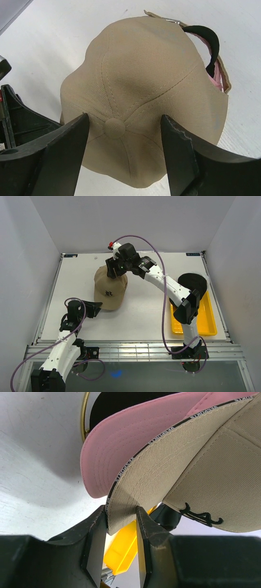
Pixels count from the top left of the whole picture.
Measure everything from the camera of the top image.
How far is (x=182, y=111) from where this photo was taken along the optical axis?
13.9cm

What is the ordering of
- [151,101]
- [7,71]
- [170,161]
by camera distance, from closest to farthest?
[170,161] < [151,101] < [7,71]

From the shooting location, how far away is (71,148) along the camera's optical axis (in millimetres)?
108

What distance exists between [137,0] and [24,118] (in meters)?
0.342

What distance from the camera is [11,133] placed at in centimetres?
25.7

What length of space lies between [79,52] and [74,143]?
1.228 ft

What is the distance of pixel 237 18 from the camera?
373 millimetres

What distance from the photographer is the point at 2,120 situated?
25.7 centimetres

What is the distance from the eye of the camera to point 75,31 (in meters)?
0.458

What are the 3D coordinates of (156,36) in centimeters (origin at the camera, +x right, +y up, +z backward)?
(2.1, 4.8, -14.6)

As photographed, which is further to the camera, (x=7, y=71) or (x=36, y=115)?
(x=7, y=71)

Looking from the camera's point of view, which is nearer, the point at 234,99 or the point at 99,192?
the point at 234,99

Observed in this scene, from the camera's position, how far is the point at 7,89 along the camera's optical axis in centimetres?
27.5

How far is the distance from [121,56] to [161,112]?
5.1cm

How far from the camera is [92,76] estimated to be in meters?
0.145

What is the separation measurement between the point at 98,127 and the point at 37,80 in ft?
1.283

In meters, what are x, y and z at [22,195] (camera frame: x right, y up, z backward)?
(-0.038, -0.034, -0.065)
